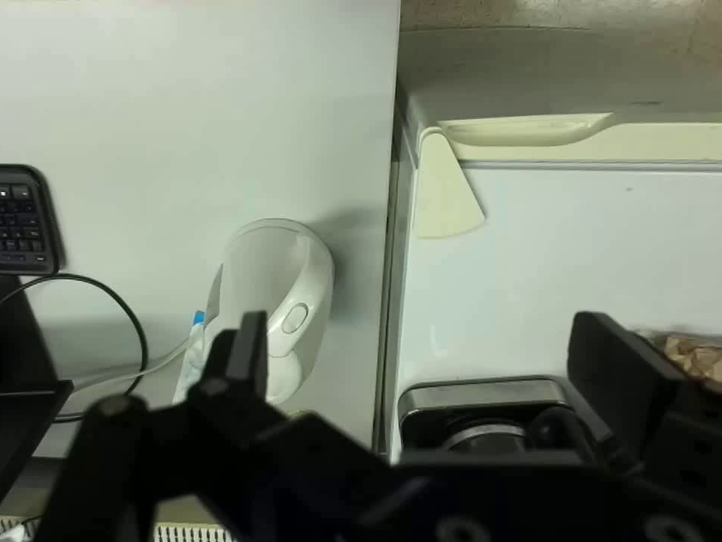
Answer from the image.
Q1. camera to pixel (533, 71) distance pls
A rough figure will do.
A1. About 807 millimetres from the camera.

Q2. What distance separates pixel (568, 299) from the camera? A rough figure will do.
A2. Roughly 659 millimetres from the viewpoint.

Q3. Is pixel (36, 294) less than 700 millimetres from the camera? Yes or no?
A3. no

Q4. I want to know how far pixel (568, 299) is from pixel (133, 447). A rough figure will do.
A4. roughly 629 millimetres

